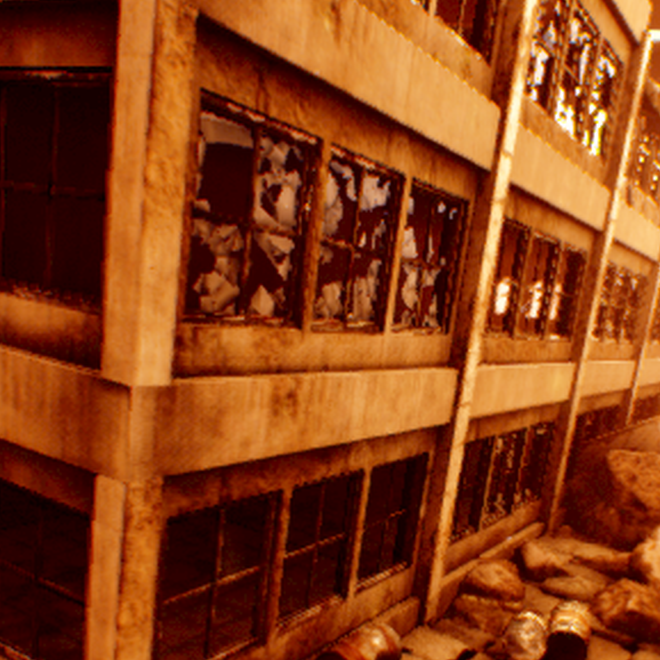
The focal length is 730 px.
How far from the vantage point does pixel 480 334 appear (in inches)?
361

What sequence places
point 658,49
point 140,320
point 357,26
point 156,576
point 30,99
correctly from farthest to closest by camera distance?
point 658,49
point 30,99
point 357,26
point 156,576
point 140,320

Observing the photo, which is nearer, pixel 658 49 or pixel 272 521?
pixel 272 521

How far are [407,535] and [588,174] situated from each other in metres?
6.78

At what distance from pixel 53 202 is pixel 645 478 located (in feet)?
38.0

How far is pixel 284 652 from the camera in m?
6.99

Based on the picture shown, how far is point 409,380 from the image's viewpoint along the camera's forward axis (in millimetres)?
8009

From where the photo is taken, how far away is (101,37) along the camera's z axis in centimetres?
532

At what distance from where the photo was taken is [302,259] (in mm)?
6517

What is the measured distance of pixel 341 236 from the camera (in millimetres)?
19862

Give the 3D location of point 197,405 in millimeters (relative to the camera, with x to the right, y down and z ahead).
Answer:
(-938, 587, 5461)

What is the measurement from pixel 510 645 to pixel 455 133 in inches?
228

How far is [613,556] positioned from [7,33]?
11102mm

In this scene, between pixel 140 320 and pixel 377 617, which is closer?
pixel 140 320

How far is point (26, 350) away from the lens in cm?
584

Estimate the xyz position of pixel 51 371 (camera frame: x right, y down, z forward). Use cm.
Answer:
(-193, 34, 545)

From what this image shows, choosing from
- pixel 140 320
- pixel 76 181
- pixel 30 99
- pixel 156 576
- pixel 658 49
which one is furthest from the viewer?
pixel 658 49

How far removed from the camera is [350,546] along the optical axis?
7830mm

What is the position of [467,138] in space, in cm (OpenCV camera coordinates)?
(152, -199, 822)

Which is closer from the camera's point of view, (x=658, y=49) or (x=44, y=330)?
(x=44, y=330)

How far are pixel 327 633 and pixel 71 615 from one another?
2759mm

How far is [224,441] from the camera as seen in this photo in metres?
5.74

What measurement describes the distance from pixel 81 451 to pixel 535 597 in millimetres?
7897
